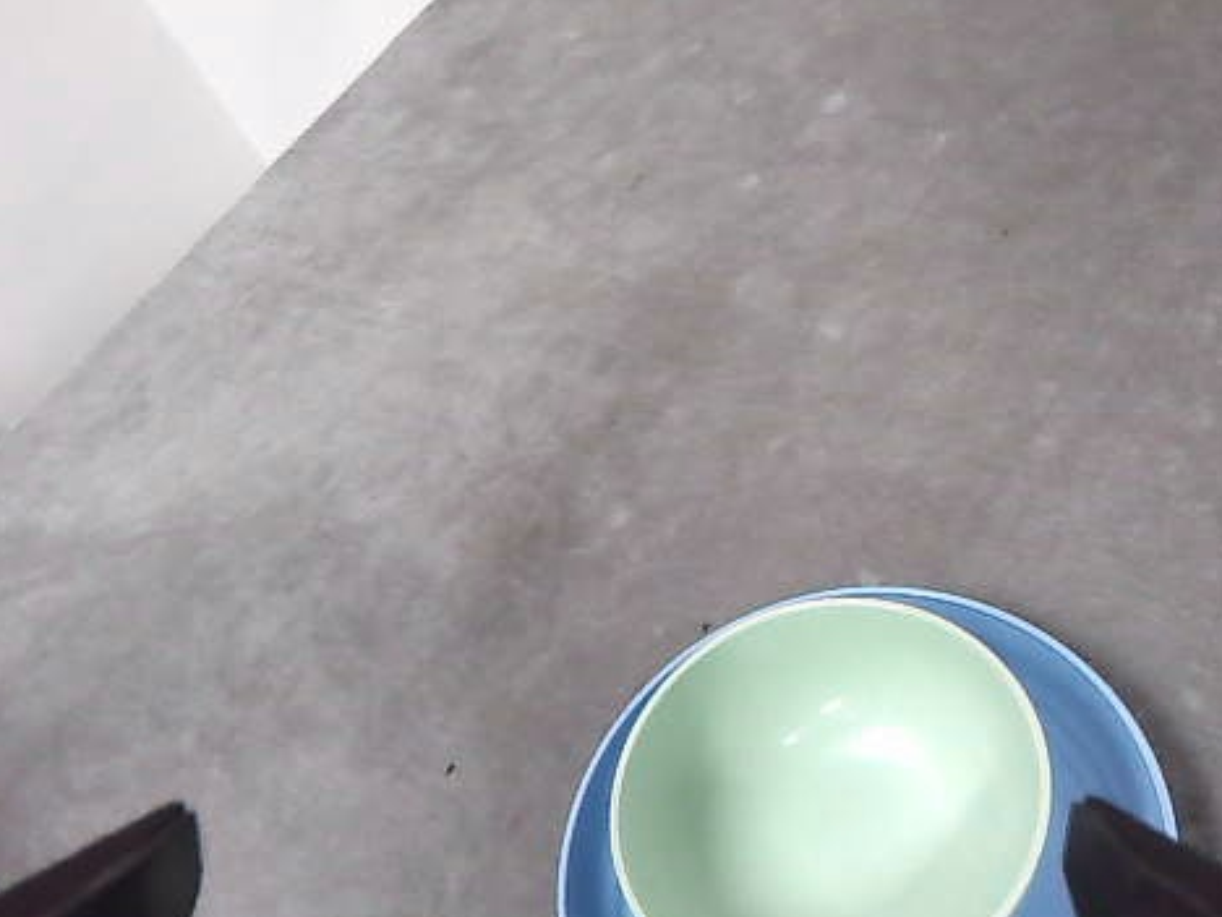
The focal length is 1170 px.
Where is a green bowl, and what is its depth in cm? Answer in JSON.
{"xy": [834, 782], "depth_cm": 41.5}
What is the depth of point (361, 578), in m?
0.574
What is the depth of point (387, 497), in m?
0.604
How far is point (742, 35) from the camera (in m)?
0.736
